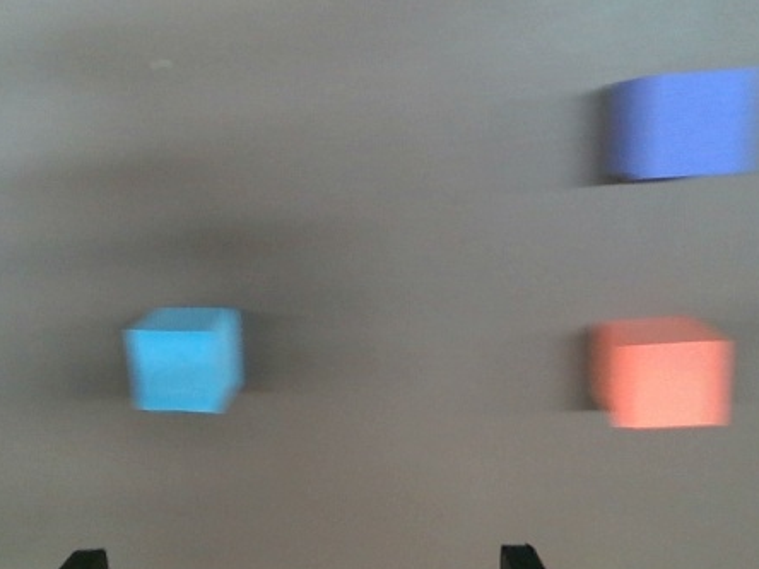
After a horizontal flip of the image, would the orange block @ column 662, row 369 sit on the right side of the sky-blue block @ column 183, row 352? no
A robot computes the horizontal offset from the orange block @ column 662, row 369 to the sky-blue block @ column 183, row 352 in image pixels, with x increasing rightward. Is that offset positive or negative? negative
